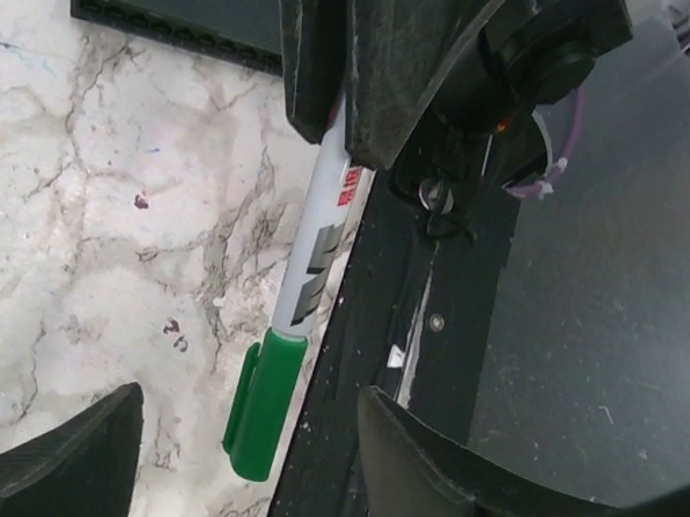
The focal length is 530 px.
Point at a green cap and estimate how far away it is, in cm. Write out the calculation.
Pixel: (271, 368)
Opposite edges: (235, 396), (287, 412)
Size in the image = √((287 − 235)² + (412 − 396)²) = 54 px
Actual size ≈ 1.4 cm
Distance = focal length × actual size / size in the image = 530 × 1.4 / 54 = 13.7 cm
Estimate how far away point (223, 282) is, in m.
0.332
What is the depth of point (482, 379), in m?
0.387
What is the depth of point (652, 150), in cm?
51.8
